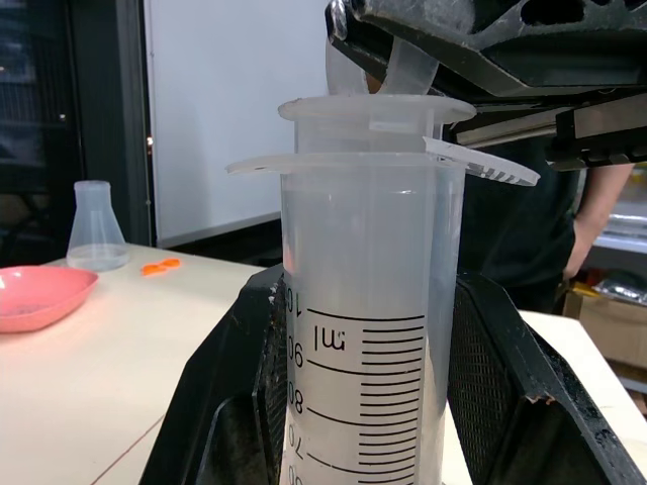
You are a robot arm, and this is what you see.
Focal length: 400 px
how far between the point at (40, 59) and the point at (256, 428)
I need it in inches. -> ~45.6 in.
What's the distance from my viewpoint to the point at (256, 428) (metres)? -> ~0.063 m.
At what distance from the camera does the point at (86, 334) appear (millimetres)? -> ~449 mm.
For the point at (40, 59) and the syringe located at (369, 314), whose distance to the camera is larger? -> The point at (40, 59).
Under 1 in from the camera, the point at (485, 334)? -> No.
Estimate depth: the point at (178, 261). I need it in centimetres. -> ~70.9 cm.
